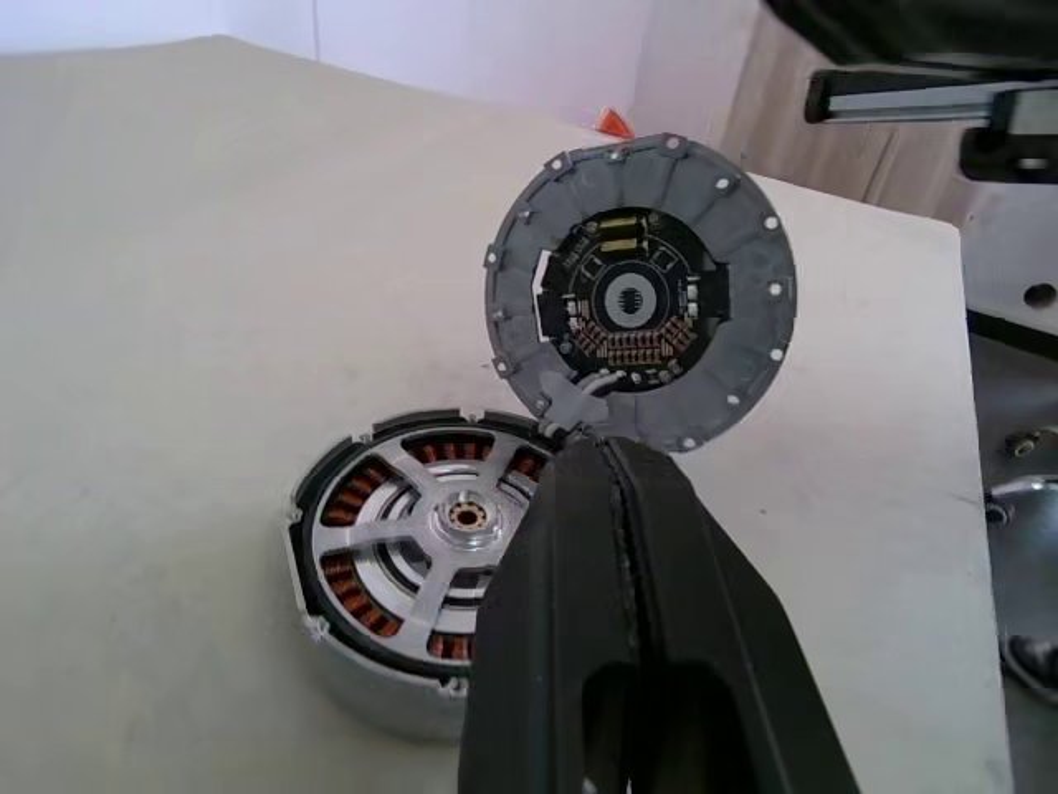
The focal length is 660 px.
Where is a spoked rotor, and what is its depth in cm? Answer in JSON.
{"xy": [448, 516], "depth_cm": 16.1}
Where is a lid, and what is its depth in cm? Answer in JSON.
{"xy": [726, 247], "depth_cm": 15.5}
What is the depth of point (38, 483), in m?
0.185
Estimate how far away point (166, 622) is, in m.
0.157
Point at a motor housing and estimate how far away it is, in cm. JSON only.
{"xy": [357, 670], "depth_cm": 13.8}
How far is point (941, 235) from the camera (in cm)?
49.2
